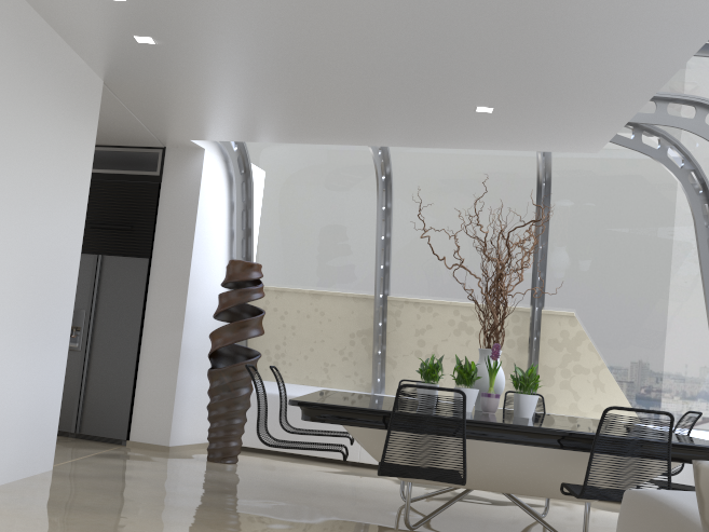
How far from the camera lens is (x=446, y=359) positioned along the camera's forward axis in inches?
380

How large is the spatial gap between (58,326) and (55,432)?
2.60 feet

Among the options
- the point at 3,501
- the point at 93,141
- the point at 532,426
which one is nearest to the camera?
the point at 532,426

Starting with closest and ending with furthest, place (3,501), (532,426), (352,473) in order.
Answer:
(532,426) → (3,501) → (352,473)

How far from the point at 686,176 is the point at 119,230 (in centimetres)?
531

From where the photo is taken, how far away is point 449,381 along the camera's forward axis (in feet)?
31.7

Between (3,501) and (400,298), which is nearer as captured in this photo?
(3,501)

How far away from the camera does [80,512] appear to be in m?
5.31

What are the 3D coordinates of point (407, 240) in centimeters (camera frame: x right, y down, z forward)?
(53, -26, 965)

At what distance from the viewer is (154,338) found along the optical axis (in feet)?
29.8

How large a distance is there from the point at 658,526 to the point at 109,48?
5.88m

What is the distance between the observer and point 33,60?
582cm

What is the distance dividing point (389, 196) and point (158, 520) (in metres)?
4.99

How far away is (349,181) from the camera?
9697 mm

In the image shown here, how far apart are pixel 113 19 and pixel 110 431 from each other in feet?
14.9

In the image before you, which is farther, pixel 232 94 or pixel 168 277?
pixel 168 277

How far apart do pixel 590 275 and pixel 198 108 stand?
404 centimetres

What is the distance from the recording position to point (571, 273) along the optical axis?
9222 mm

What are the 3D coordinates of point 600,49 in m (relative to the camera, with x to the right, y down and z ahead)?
(1.39, -1.23, 5.47)

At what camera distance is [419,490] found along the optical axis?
8.07m

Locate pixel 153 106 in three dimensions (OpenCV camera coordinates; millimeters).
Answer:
(-1634, -1299, 7771)

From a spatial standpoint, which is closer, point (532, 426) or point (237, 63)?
point (532, 426)

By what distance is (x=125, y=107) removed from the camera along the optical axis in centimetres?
790
